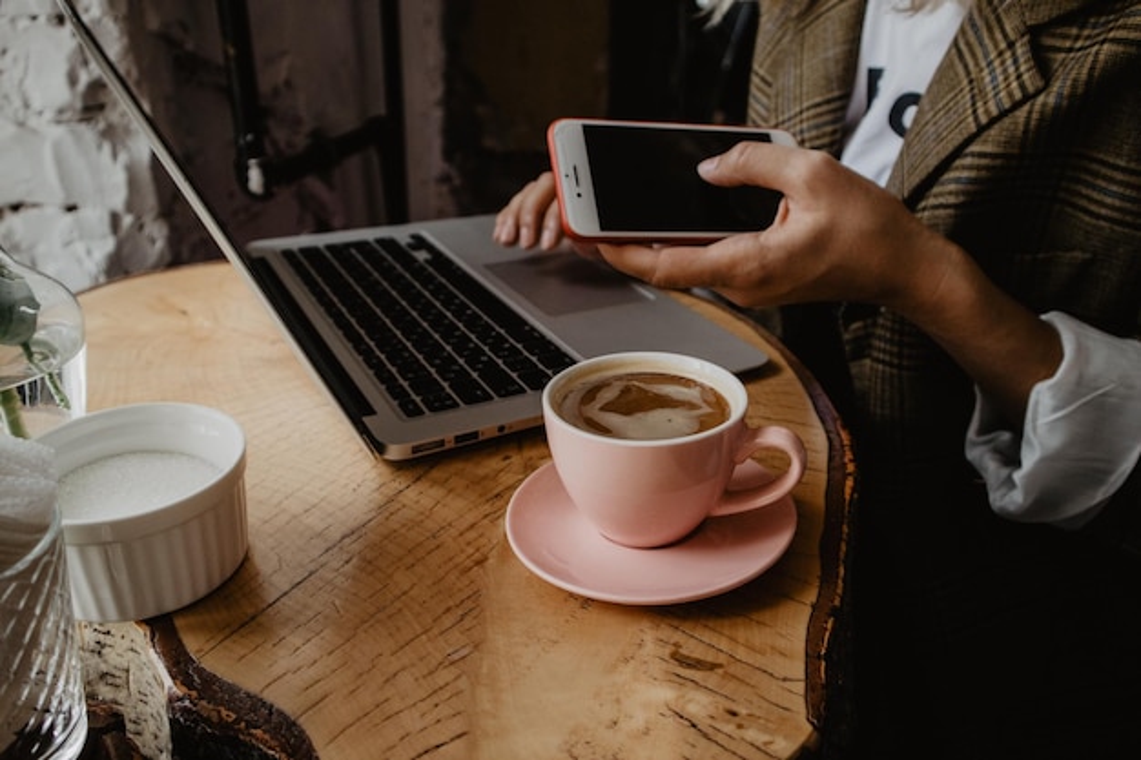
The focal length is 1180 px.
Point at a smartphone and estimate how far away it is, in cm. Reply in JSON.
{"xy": [653, 181], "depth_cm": 72.4}
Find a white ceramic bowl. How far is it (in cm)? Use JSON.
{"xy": [150, 507], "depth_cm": 48.3}
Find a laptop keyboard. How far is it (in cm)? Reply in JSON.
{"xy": [427, 323], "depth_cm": 73.9}
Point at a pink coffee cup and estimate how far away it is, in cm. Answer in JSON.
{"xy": [662, 465], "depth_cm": 48.9}
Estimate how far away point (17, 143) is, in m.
0.994
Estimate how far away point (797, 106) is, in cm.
97.6
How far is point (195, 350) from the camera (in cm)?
74.2
